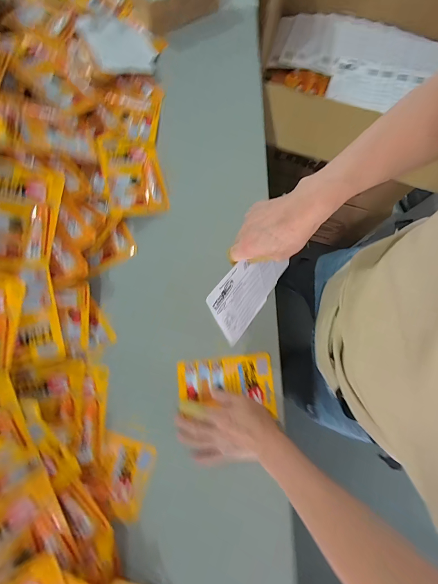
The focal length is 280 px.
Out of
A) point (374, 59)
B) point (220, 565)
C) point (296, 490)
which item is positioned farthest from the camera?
point (374, 59)

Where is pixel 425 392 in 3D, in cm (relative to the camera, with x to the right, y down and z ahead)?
(17.0, 8.1, 23.3)

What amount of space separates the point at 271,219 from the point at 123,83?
1.609 feet

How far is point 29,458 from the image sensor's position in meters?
0.418

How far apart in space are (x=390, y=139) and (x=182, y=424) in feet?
1.560

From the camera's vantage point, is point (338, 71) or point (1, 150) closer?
point (1, 150)

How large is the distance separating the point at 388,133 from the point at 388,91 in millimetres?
534

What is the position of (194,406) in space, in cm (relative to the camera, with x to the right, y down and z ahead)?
(-3.9, 18.2, 47.4)

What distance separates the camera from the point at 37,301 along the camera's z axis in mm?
469

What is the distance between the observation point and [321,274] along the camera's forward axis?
2.105ft

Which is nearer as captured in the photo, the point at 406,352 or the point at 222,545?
the point at 406,352

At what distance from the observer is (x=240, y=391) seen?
0.497 m

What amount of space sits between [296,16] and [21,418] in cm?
102.5

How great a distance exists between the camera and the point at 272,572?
0.574m

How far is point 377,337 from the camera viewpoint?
293 millimetres

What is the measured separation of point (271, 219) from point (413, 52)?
70.8cm

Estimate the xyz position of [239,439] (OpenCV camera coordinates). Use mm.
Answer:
(33, 223, 451)

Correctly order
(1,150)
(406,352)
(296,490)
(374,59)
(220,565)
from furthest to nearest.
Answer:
(374,59) > (220,565) > (1,150) > (296,490) > (406,352)

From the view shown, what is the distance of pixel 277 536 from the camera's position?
62.2cm

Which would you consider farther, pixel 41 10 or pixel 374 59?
pixel 374 59

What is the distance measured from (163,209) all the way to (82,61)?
33.1cm

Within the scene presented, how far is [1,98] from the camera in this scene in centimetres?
45.3

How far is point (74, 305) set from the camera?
0.500m
